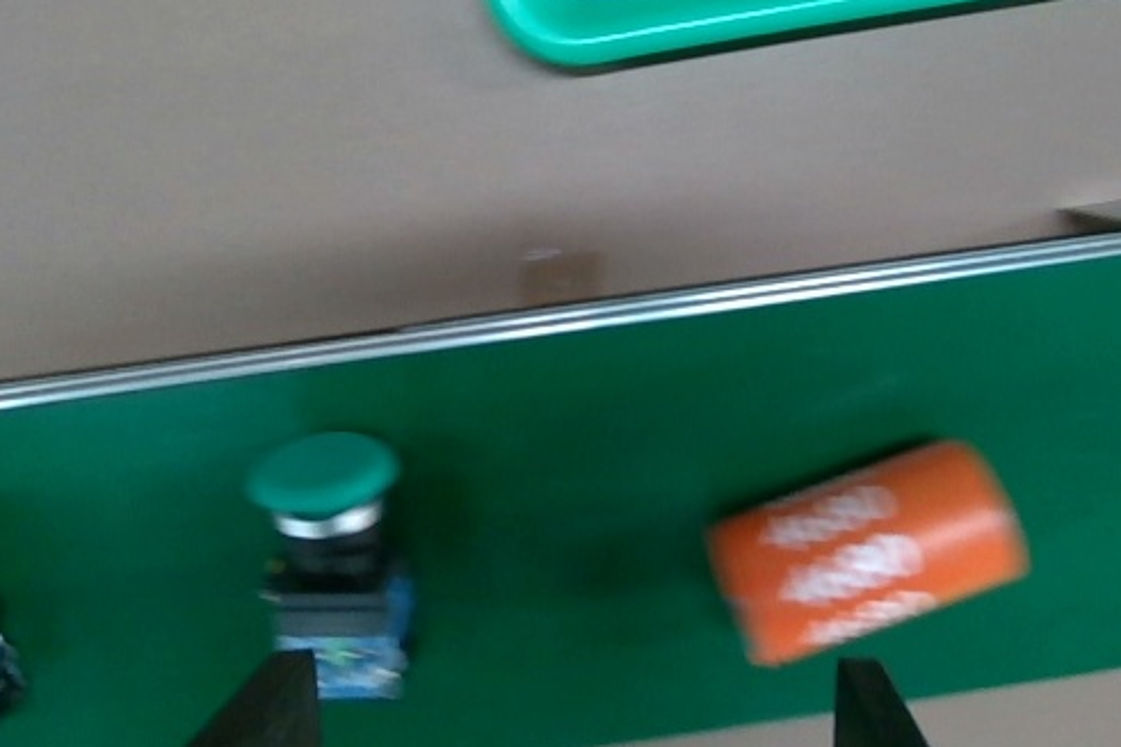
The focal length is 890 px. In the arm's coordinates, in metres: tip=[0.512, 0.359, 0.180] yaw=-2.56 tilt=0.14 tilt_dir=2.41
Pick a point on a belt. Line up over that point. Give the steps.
Belt: at (592, 469)
Going straight down, the gripper lands at: (590, 458)
Offset right in the image ≈ 0.001 m
Offset up in the image ≈ -0.004 m
Image right, in the arm's axes = (cos(yaw), sin(yaw)) = (cos(-2.56), sin(-2.56)) = (-0.836, -0.549)
Image up, in the arm's axes = (-sin(yaw), cos(yaw)) = (0.549, -0.836)
Move = offset right × image right + offset up × image up = 0.001 × (-0.836, -0.549) + (-0.004) × (0.549, -0.836) = (-0.003, 0.003) m
Target = tip + move = (0.512, 0.359) + (-0.003, 0.003) = (0.509, 0.362) m
Length of the move = √((-0.003)² + 0.003²) = 0.004 m
Lined up to begin with (within 0.02 m)? 0.004 < 0.02, so yes
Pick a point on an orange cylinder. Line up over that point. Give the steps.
Orange cylinder: at (868, 547)
Going straight down, the gripper lands at: (590, 458)
Offset right in the image ≈ 0.082 m
Offset up in the image ≈ -0.023 m
Image right, in the arm's axes = (cos(yaw), sin(yaw)) = (cos(-2.56), sin(-2.56)) = (-0.836, -0.549)
Image up, in the arm's axes = (-sin(yaw), cos(yaw)) = (0.549, -0.836)
Move = offset right × image right + offset up × image up = 0.082 × (-0.836, -0.549) + (-0.023) × (0.549, -0.836) = (-0.081, -0.026) m
Target = tip + move = (0.512, 0.359) + (-0.081, -0.026) = (0.431, 0.333) m
Length of the move = √((-0.081)² + (-0.026)²) = 0.085 m
Lined up to begin with (within 0.02 m)? 0.085 ≥ 0.02, so no
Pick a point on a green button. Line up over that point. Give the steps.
Green button: at (327, 537)
Going straight down, the gripper lands at: (590, 458)
Offset right in the image ≈ -0.077 m
Offset up in the image ≈ -0.015 m
Image right, in the arm's axes = (cos(yaw), sin(yaw)) = (cos(-2.56), sin(-2.56)) = (-0.836, -0.549)
Image up, in the arm's axes = (-sin(yaw), cos(yaw)) = (0.549, -0.836)
Move = offset right × image right + offset up × image up = -0.077 × (-0.836, -0.549) + (-0.015) × (0.549, -0.836) = (0.056, 0.055) m
Target = tip + move = (0.512, 0.359) + (0.056, 0.055) = (0.568, 0.414) m
Length of the move = √(0.056² + 0.055²) = 0.078 m
Lined up to begin with (within 0.02 m)? 0.078 ≥ 0.02, so no
